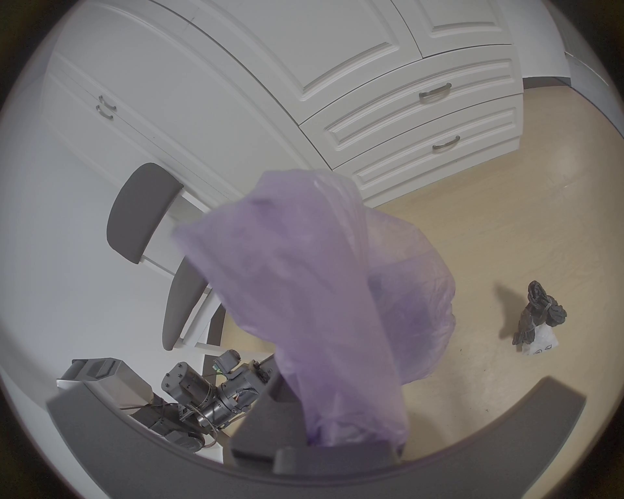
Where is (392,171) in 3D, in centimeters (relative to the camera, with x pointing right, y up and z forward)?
(28.9, 27.9, 53.3)

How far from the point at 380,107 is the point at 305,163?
0.29m

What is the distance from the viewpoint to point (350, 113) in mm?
383

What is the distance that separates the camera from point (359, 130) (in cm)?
42.2

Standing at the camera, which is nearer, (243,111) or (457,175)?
(243,111)

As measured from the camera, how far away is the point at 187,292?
0.34 m

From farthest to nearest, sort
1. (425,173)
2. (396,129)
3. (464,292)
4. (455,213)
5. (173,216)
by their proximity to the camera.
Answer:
(173,216), (425,173), (455,213), (396,129), (464,292)

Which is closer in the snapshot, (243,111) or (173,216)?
(243,111)

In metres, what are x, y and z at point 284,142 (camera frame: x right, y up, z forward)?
(-0.084, 0.329, 0.460)

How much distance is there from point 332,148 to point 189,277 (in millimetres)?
558

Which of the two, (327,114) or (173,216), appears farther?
(173,216)

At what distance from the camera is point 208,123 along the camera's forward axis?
0.38 meters

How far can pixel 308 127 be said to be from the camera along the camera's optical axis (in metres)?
0.42

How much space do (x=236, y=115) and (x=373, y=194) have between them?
21.47 inches

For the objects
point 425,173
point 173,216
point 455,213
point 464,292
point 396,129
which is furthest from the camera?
point 173,216

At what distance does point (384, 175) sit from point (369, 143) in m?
0.14

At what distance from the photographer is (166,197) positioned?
0.49 meters

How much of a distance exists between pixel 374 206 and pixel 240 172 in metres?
0.55

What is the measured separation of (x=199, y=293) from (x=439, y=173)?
0.87 m

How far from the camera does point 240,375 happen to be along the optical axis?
206 mm

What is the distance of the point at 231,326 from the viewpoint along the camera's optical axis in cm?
92.7

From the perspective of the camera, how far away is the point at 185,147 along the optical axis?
0.43 meters

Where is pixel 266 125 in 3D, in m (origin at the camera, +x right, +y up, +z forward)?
(-0.129, 0.361, 0.410)
